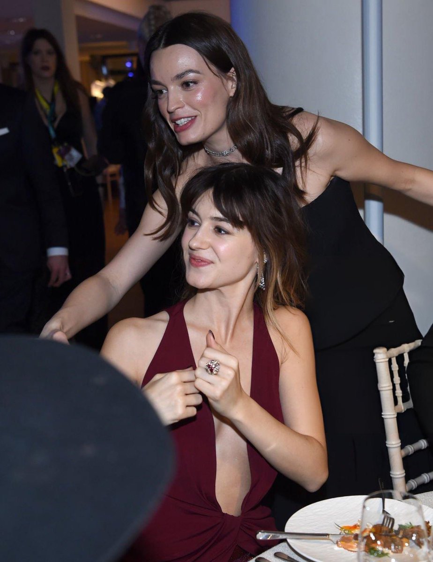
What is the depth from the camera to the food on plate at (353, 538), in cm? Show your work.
Opposite edges: (335, 541), (432, 544)
Physical span across the line of sight ~ 13.7 cm
Span in the image = sqrt((432 - 335)**2 + (544 - 541)**2) = 97 px
Focal length ~ 710 px
Distance from the camera = focal length * physical span / span in the image = 710 * 13.7 / 97 = 100.3 cm
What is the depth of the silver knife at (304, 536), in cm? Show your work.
Opposite edges: (256, 536), (341, 537)
Physical span across the line of sight ~ 14.3 cm
Span in the image = sqrt((341 - 256)**2 + (537 - 536)**2) = 85 px
Distance from the camera = focal length * physical span / span in the image = 710 * 14.3 / 85 = 119.4 cm
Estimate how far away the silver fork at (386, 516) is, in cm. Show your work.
Opposite edges: (381, 479), (385, 527)
Physical span across the line of sight ~ 6.9 cm
Span in the image = sqrt((385 - 381)**2 + (527 - 479)**2) = 48 px
Distance from the camera = focal length * physical span / span in the image = 710 * 6.9 / 48 = 102.1 cm
